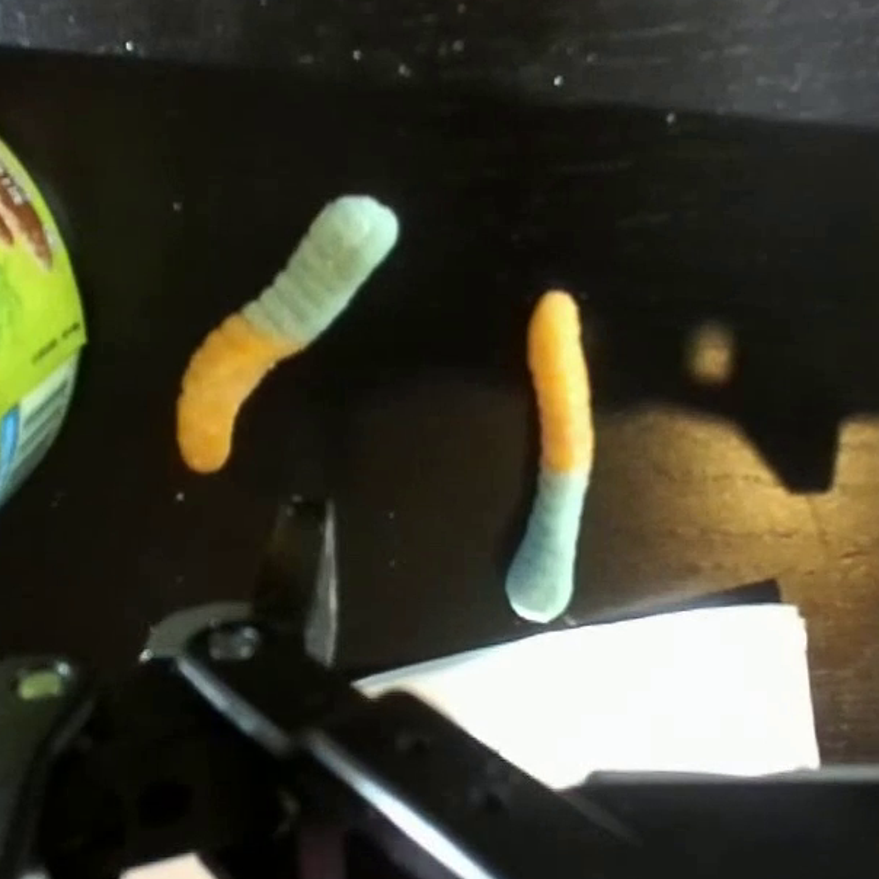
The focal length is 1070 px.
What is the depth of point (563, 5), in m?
0.157
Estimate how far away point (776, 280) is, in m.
0.170
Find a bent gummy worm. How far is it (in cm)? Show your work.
Pixel: (278, 325)
Edges: (179, 446), (371, 199)
Span in the image = sqrt((371 - 179)^2 + (446 - 199)^2) = 313 px
Physical span: about 5.0 cm
Depth = focal length * physical span / span in the image = 1070 * 5.0 / 313 = 17.1 cm
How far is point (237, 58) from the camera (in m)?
0.159
